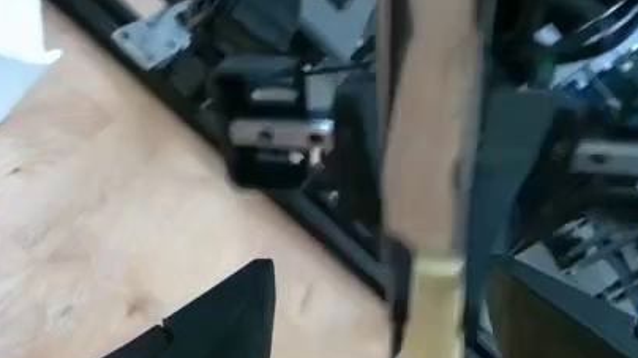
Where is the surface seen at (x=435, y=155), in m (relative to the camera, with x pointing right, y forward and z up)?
(0.024, 0.103, 0.005)

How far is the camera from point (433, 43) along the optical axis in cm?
9.2

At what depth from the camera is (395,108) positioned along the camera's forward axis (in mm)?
102

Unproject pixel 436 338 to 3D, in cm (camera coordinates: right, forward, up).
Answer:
(2.9, 12.4, -3.9)

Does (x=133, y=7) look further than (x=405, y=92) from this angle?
Yes

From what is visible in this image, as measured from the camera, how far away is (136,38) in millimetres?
543

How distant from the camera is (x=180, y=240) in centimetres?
44.5

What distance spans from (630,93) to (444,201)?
117mm

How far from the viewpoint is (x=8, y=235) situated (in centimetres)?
34.0

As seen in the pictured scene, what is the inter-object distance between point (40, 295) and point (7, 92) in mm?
140

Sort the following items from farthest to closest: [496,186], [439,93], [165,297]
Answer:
[165,297]
[496,186]
[439,93]

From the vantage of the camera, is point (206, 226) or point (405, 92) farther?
point (206, 226)

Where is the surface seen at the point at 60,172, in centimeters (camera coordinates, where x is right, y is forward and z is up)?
(-20.0, 39.9, 0.5)

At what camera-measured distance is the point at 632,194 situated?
0.189 metres

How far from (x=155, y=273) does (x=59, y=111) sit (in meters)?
0.164

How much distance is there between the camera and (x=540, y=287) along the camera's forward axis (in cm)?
8.6

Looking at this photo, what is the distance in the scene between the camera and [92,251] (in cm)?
37.7

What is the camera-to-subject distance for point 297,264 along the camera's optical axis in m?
0.541

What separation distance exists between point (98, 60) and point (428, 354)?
48.9cm

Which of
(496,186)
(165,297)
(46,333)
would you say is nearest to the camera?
(496,186)

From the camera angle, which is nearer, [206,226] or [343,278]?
[206,226]

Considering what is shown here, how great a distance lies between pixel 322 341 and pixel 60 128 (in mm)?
304

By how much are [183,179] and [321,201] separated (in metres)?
0.184
